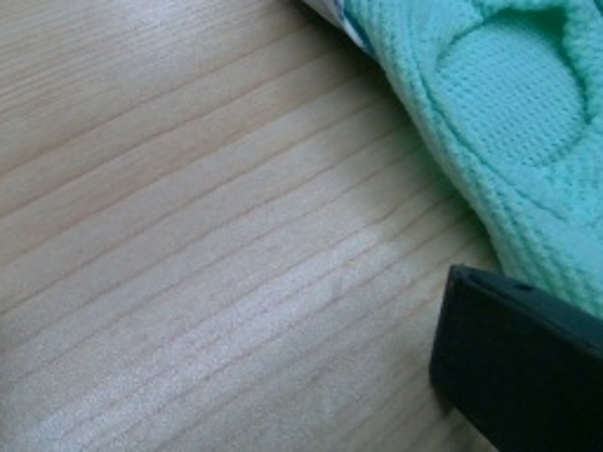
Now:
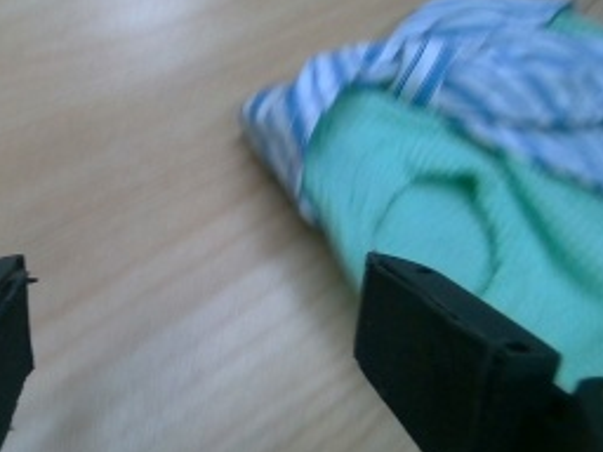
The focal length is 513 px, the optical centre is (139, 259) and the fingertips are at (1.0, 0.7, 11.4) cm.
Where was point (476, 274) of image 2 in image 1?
[563, 124]
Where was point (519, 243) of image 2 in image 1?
out of view
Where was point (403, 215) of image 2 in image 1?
[472, 56]
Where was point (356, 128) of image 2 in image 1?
out of view
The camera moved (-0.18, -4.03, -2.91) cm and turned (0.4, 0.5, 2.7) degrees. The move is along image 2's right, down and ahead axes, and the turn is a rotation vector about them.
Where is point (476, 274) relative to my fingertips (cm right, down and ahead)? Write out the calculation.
In image 1: (563, 124)
Lens distortion: small
Without the rotation = (563, 124) rotated by (-0.4, -0.5, -2.7) degrees = (548, 109)
Disparity in y = 109 - 274 = -165 px
Pixels from centre = 109 - 259 = -150 px
Depth = (focal length * move down - pixels from centre * move ahead) / disparity = (513 * (-4.03) - (-150) * (-2.91)) / (-165) = (-2067.39 - 436.5) / (-165) = -2503.89 / (-165) = 15.2 cm
Right of the camera = (x - centre x) * depth / focal length = (476 - 139) * 15.2 / 513 = 10.0 cm
Down from the camera = (y - centre y) * depth / focal length = (274 - 259) * 15.2 / 513 = 0.4 cm
From the fingertips = (right, down, depth) - fingertips = (10.0, 0.4, 15.2) - (1.0, 0.7, 11.4) = (9.0, -0.3, 3.8) cm
Would closing now pinch that exact spot? no
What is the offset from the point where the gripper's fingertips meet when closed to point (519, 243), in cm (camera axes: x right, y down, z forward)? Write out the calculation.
In image 1: out of view, so can't triangulate
Depth by eye: about 15.2 cm
Right of the camera = (x - centre x) * depth / focal length = (519 - 139) * 15.2 / 513 = 11.3 cm
Down from the camera = (y - centre y) * depth / focal length = (243 - 259) * 15.2 / 513 = -0.5 cm
From the fingertips = (right, down, depth) - fingertips = (11.3, -0.5, 15.2) - (1.0, 0.7, 11.4) = (10.3, -1.2, 3.8) cm
Would closing now pinch that exact spot? no
